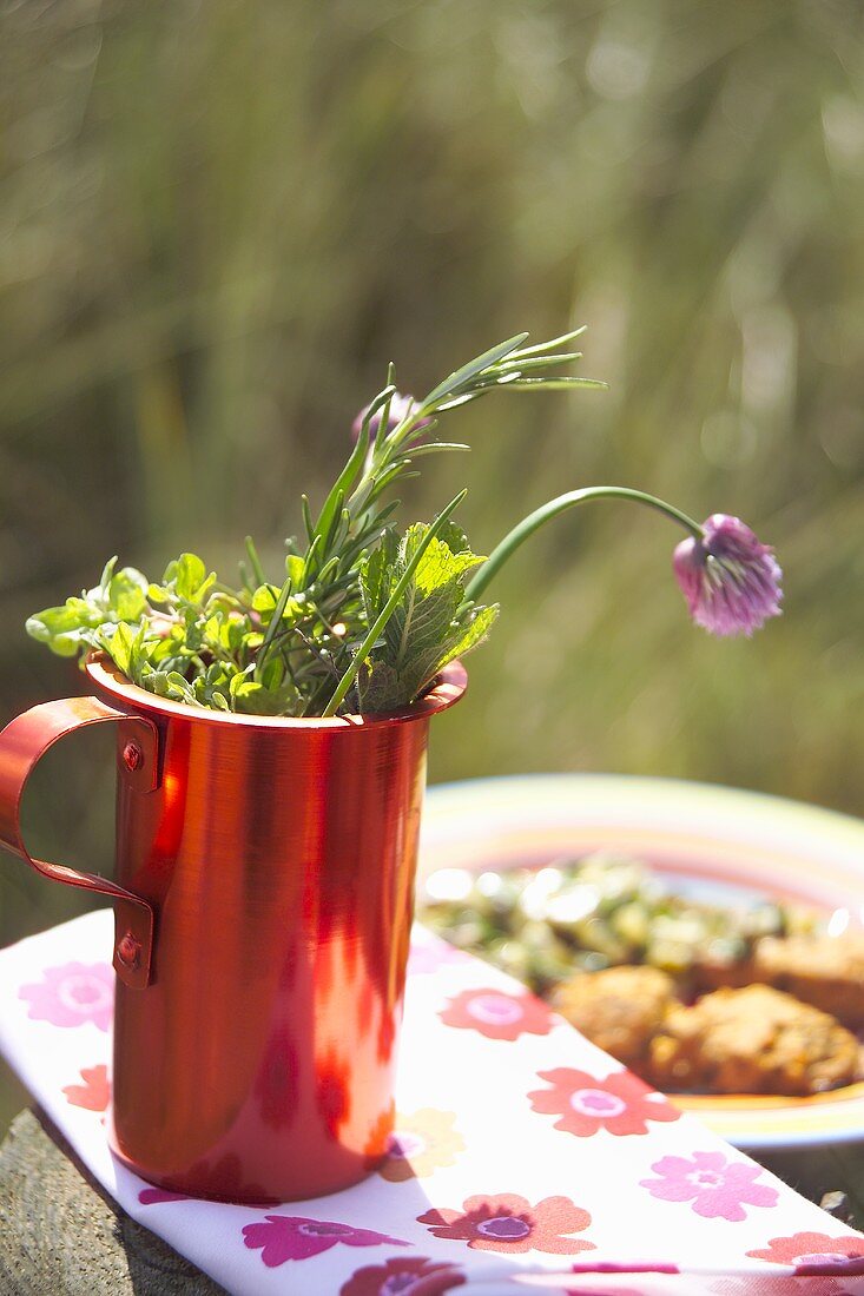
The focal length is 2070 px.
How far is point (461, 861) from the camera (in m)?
0.78
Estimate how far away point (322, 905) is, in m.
0.51
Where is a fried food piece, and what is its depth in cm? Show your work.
Pixel: (751, 1045)
Endpoints: (650, 1045), (858, 1047)
Size in pixels = √((858 - 650)² + (1047 - 1045)²) = 208 px
Real size ≈ 6.7 cm
Distance = focal length · real size / size in pixels = 2070 · 6.7 / 208 = 66.7 cm
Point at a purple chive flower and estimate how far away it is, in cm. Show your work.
Pixel: (727, 577)
Endpoints: (705, 522), (751, 633)
Size in pixels = √((751 - 705)² + (633 - 522)²) = 120 px
Real size ≈ 3.0 cm
Distance = focal length · real size / size in pixels = 2070 · 3.0 / 120 = 51.8 cm
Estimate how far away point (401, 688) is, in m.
0.51
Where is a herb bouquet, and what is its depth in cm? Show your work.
Pixel: (370, 579)
Endpoints: (59, 650), (738, 521)
Size in pixels = √((738 - 59)² + (650 - 521)²) = 691 px
Real size ≈ 17.6 cm
Distance = focal length · real size / size in pixels = 2070 · 17.6 / 691 = 52.7 cm
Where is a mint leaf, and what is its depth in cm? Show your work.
Pixel: (417, 614)
Endpoints: (390, 709), (450, 523)
Size in pixels = √((450 - 390)² + (709 - 523)²) = 195 px
Real size ≈ 4.7 cm
Distance = focal length · real size / size in pixels = 2070 · 4.7 / 195 = 49.9 cm
